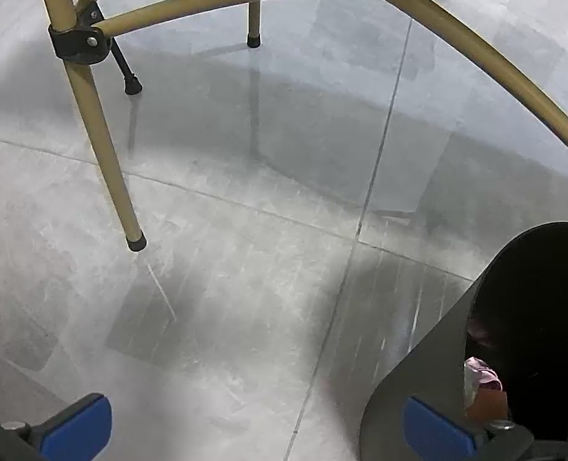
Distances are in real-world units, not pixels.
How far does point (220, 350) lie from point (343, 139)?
348mm

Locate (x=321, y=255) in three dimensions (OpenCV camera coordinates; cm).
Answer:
(4.5, 3.0, 55.1)

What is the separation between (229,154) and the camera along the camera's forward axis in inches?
24.48

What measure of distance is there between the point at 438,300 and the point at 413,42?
20.42 inches

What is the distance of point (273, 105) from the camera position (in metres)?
0.676

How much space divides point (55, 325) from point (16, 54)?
0.594 metres

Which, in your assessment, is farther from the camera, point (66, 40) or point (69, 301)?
point (69, 301)

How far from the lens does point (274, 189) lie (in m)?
0.596

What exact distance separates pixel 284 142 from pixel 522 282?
0.400m

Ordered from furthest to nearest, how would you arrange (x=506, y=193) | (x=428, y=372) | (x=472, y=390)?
(x=506, y=193), (x=472, y=390), (x=428, y=372)

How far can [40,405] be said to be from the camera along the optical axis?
1.415 ft

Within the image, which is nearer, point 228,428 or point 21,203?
point 228,428

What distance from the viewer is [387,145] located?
0.650 meters

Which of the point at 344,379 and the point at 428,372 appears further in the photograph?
the point at 344,379

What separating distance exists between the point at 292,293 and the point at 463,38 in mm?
370

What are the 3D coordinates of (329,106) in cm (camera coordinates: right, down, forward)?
(7.0, -19.0, 68.3)

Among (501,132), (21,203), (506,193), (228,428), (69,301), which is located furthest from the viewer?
(501,132)

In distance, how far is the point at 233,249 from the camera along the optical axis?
1.796 ft

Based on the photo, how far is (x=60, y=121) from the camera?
0.648 metres

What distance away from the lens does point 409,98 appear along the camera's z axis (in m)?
0.709

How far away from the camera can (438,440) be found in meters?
0.104

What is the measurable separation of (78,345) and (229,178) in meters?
0.285

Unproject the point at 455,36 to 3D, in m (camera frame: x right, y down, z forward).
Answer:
(0.085, -0.098, 0.203)
